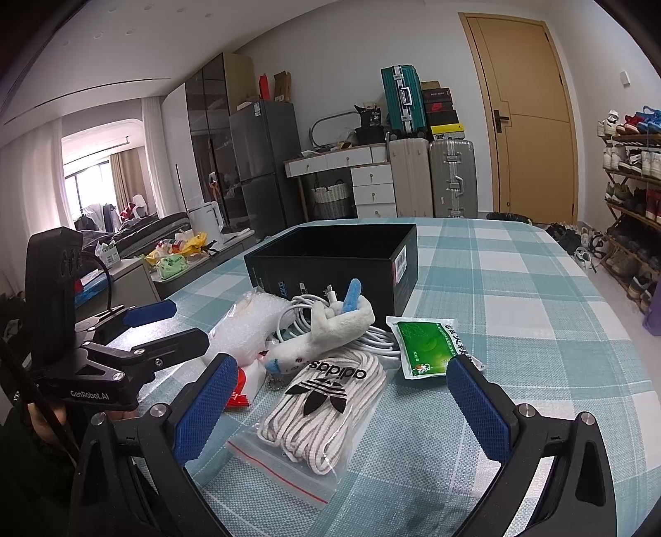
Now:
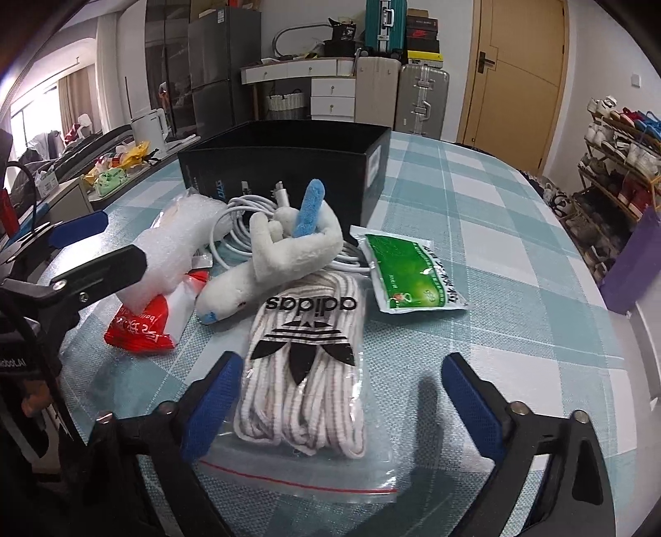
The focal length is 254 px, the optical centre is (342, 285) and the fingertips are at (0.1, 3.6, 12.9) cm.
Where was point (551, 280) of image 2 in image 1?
[569, 330]
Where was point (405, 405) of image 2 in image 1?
[427, 446]
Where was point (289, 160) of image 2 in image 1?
[334, 267]
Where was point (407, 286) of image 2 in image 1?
[428, 358]
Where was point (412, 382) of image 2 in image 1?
[433, 430]
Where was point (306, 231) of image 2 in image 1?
[348, 309]
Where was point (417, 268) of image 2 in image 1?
[437, 343]
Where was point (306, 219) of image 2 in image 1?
[349, 302]
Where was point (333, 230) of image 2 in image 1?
[366, 307]
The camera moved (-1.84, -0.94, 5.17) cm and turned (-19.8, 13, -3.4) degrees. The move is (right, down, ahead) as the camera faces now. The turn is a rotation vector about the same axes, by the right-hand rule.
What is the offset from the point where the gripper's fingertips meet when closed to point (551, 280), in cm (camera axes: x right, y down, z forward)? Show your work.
Match in image 1: (569, 330)
Lens distortion: too large to triangulate
Estimated depth ≈ 19.4 cm
Right of the camera ≈ 21.3 cm
Down from the camera ≈ -0.5 cm
Offset = (right, down, depth) − fingertips = (21.3, -0.5, 19.4) − (0.1, 3.6, 12.9) = (21.2, -4.1, 6.5) cm
Between the fingers? no
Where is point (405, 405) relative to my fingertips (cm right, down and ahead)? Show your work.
Match in image 1: (427, 446)
Lens distortion: too large to triangulate
Estimated depth ≈ 12.2 cm
Right of the camera ≈ 3.4 cm
Down from the camera ≈ 6.3 cm
Offset = (right, down, depth) − fingertips = (3.4, 6.3, 12.2) − (0.1, 3.6, 12.9) = (3.3, 2.7, -0.7) cm
Between the fingers? no
